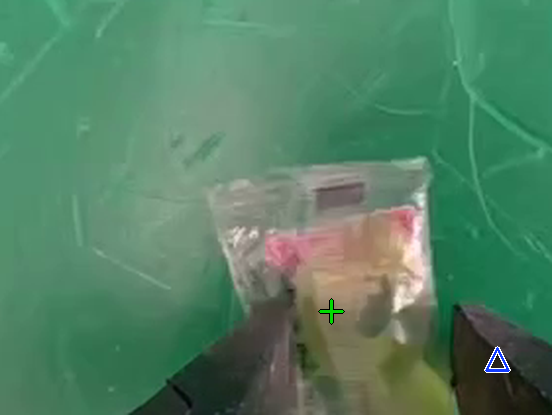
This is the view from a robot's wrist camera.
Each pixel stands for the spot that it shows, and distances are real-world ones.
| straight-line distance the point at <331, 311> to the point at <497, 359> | 3.6 cm. |
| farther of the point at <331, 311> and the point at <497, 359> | The point at <331, 311>. |
